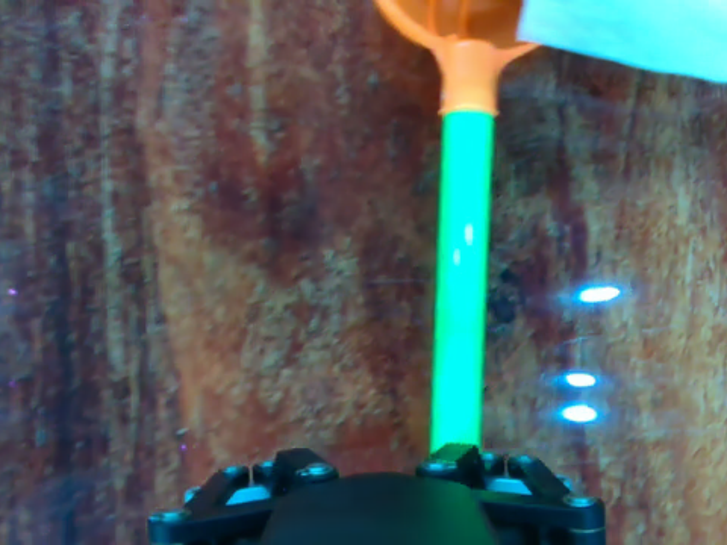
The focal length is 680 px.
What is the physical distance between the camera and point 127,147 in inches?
12.35

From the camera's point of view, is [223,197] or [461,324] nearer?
[461,324]

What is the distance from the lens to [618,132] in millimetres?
311

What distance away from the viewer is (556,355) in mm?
311

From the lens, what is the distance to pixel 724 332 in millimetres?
310

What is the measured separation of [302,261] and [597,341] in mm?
140

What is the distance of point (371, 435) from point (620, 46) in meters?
0.195

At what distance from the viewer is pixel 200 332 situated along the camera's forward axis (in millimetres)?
313

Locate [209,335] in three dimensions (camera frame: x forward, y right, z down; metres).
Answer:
(0.313, -0.070, 0.029)

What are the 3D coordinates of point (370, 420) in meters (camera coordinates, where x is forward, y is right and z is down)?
(0.312, 0.003, 0.068)

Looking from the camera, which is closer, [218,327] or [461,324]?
[461,324]

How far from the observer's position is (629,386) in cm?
31.0

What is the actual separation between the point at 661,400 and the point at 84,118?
29.2cm

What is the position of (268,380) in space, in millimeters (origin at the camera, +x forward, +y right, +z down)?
(313, -43, 49)

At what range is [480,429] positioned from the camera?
0.282 m

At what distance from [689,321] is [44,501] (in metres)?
0.304

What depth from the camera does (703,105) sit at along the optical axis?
12.21 inches

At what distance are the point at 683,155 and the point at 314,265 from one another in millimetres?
176

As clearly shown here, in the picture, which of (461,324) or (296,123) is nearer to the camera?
(461,324)

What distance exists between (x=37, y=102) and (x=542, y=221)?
0.235 meters

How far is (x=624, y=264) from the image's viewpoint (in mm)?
310
